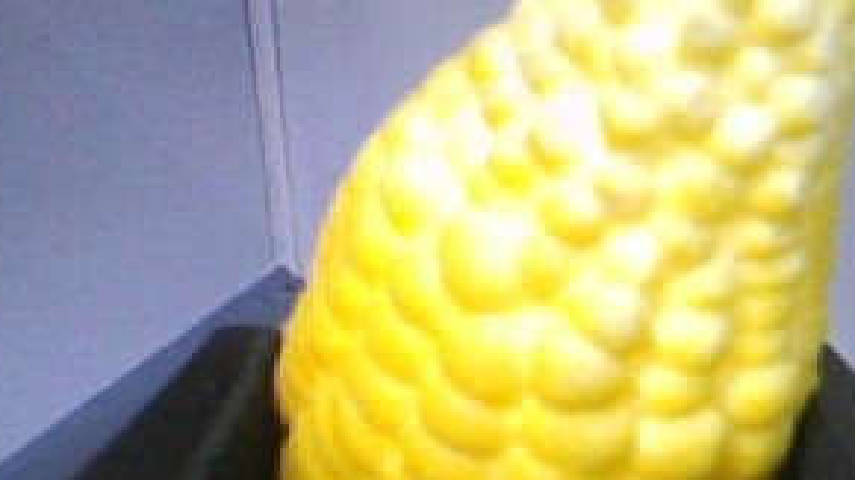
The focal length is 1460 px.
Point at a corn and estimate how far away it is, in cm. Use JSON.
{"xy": [558, 325], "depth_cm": 9.4}
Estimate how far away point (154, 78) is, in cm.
105.1
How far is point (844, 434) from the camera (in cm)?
9.8
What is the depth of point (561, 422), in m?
0.10
